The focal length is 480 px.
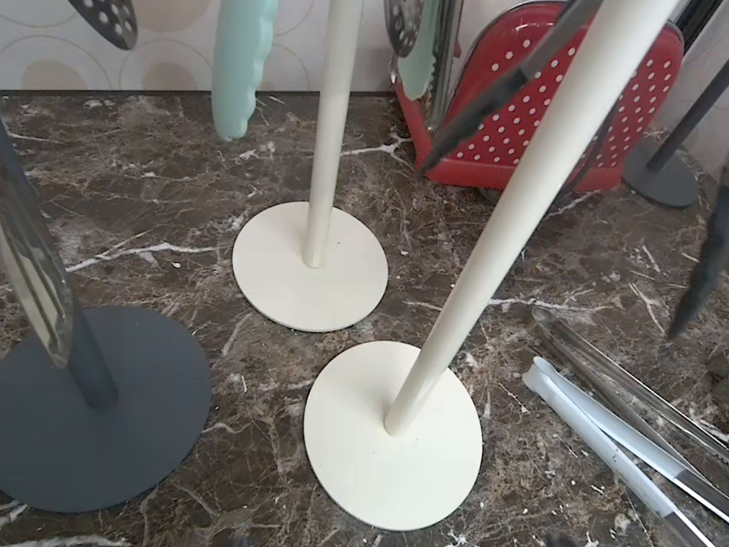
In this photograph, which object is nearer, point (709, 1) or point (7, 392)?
point (7, 392)

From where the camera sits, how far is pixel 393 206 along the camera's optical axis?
515mm

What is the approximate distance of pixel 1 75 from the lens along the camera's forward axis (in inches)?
20.36

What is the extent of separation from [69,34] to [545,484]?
59.7 centimetres

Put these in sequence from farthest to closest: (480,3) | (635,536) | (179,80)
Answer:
(179,80) > (480,3) > (635,536)

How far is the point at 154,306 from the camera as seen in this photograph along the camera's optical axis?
0.39m

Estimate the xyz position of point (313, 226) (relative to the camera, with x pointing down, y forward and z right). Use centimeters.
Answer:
(-3.6, 40.1, -4.0)

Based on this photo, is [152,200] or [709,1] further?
[709,1]

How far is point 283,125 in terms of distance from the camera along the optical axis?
1.827ft

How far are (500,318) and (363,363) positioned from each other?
0.487 feet

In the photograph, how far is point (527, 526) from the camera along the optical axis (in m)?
0.34

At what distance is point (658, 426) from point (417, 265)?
259 mm

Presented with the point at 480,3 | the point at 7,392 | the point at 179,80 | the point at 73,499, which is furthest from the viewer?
the point at 179,80

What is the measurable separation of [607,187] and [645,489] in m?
0.37

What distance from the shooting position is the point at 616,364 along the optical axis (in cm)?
44.8

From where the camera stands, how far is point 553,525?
0.35 meters

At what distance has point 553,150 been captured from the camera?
0.17 metres

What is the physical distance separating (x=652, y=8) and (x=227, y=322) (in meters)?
0.34

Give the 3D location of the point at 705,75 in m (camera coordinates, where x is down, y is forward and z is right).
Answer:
(-0.298, 0.754, 0.550)

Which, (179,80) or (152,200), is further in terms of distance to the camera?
(179,80)

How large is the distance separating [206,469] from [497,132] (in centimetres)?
39.4

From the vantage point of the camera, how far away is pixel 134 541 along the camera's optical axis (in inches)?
11.56

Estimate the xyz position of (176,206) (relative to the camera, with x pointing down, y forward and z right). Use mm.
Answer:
(-57, 455, -170)
